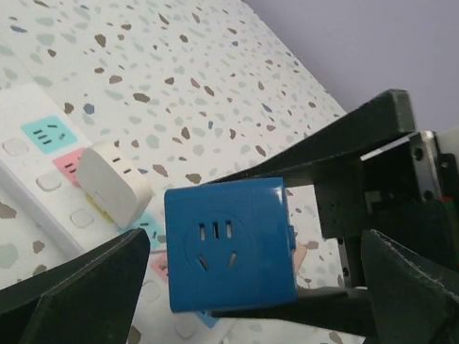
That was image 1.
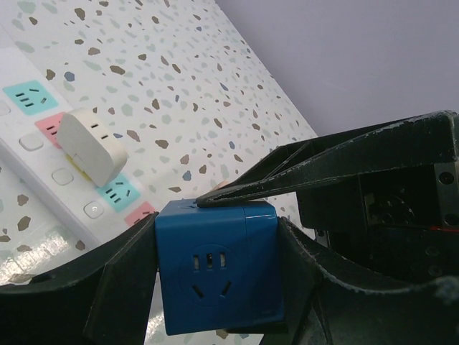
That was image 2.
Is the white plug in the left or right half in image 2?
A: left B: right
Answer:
A
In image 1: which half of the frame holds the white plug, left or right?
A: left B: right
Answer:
A
